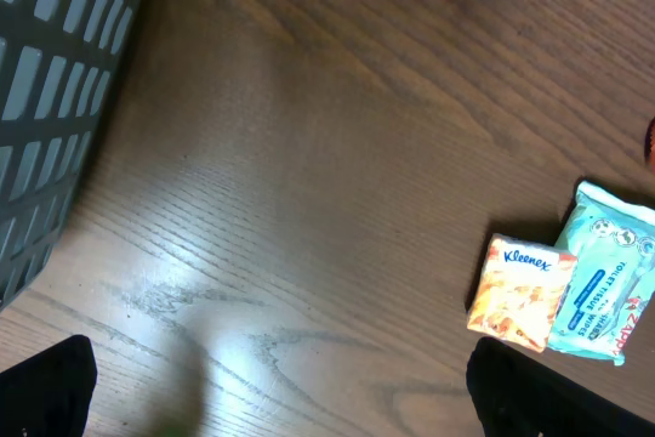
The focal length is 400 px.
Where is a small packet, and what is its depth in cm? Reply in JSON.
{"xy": [528, 268], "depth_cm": 28.1}
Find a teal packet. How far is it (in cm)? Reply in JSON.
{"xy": [611, 236], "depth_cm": 28.2}
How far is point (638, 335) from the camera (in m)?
0.331
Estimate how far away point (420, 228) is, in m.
0.303
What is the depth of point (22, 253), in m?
0.208
